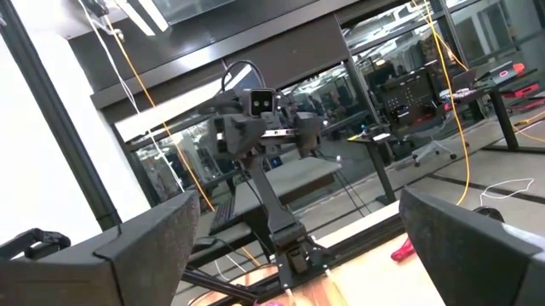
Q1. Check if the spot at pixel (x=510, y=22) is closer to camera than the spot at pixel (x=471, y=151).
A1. no

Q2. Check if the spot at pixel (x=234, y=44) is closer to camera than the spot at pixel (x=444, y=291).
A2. no

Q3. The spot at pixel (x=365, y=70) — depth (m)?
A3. around 3.76 metres

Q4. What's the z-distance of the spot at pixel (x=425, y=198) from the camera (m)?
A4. around 0.09 metres

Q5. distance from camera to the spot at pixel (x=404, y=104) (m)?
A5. around 2.38 metres

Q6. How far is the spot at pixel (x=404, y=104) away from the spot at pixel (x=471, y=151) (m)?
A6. around 1.60 metres

